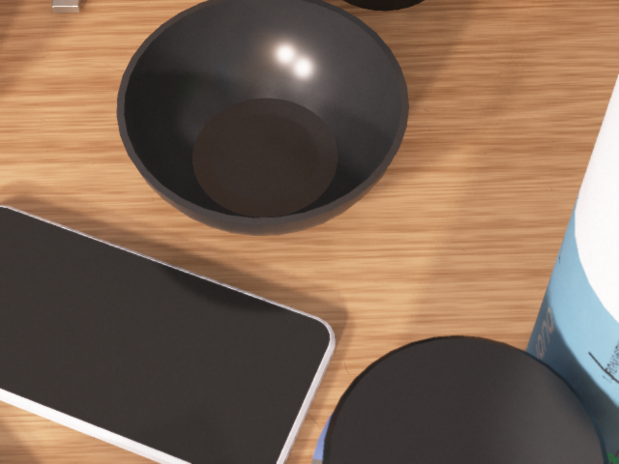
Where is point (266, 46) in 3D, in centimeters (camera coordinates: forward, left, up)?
(55.5, 1.9, 8.0)

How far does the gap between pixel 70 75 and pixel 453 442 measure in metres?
0.296

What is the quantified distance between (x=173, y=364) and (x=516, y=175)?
6.65 inches

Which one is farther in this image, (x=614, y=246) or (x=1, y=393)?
(x=1, y=393)

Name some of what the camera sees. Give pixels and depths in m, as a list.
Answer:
- bowl [262,113]: 0.556 m

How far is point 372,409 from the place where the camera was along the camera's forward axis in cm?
35.3

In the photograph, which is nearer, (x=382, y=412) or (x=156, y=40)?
(x=382, y=412)

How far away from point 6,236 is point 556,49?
258mm

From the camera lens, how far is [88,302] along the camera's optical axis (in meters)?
0.502

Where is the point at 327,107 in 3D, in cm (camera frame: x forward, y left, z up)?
(55.3, -0.8, 5.4)

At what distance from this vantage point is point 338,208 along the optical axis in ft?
1.597

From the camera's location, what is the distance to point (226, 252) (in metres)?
0.524

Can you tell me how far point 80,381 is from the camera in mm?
484

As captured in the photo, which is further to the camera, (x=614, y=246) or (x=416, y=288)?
(x=416, y=288)

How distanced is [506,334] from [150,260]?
145 mm

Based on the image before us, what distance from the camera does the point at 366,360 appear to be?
499mm

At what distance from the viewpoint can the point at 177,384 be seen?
484 mm

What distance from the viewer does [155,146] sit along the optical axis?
52.9cm
